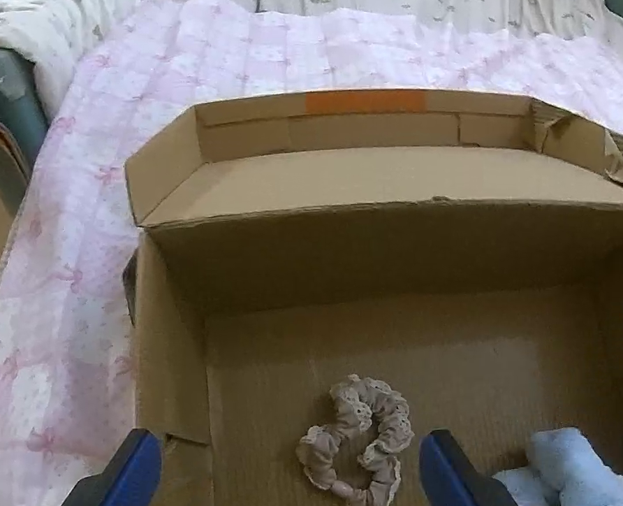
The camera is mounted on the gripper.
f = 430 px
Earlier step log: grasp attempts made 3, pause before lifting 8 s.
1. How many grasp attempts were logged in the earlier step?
The log recorded 3 grasp attempts.
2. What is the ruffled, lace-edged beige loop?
It is a fabric hair scrunchie.
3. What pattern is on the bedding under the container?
The bedding has a pale pink pattern with small bows on it.
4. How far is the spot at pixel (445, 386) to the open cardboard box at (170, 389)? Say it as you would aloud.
one hundred fifty-nine millimetres
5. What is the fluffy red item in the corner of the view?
It's light blue, not red.
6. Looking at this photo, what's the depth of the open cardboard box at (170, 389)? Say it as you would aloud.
one hundred seventy millimetres
